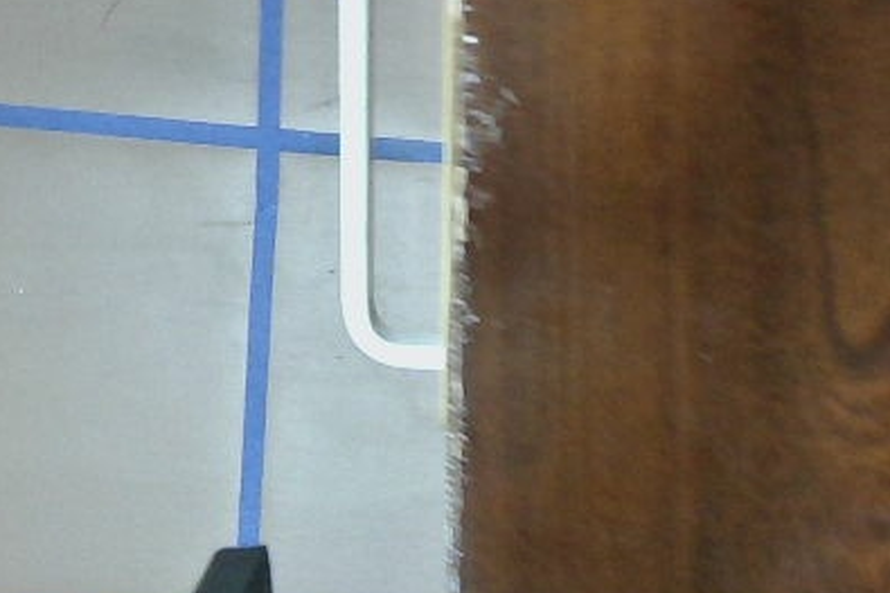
- Looking at the gripper, is the white handle at column 354, row 71 off to its left or its right?
- Left.
- How deep is the white handle at column 354, row 71 relative to the fingertips, in the gripper's pointing direction?
- 30.8 cm.
